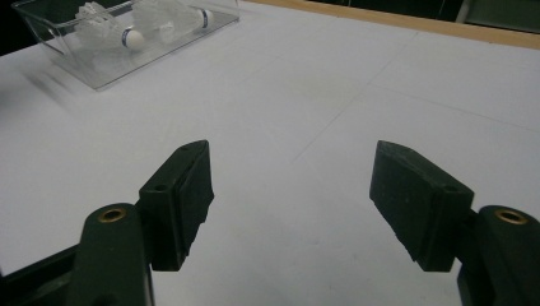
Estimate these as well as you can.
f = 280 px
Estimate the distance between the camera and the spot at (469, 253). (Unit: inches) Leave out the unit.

2.7

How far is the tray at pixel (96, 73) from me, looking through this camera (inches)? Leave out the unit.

12.2

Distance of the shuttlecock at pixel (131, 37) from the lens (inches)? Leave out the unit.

12.6

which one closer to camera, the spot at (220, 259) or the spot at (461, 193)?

spot at (461, 193)

